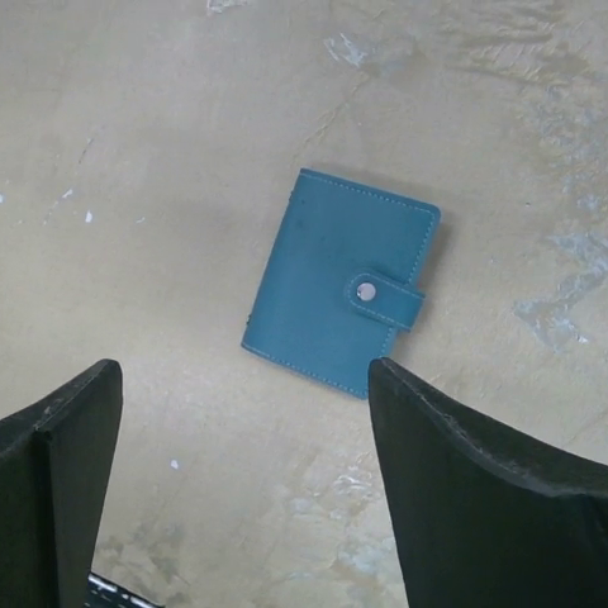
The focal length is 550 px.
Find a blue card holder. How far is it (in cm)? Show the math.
Pixel: (338, 300)
Edge pixels: (311, 377), (378, 189)
Size in the image = sqrt((378 - 311)^2 + (377 - 189)^2) = 200 px
Physical size ≈ 10.4 cm
Distance = focal length * physical size / size in the image = 550 * 10.4 / 200 = 28.6 cm
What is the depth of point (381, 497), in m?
0.307
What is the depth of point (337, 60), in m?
0.294
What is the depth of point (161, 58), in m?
0.325
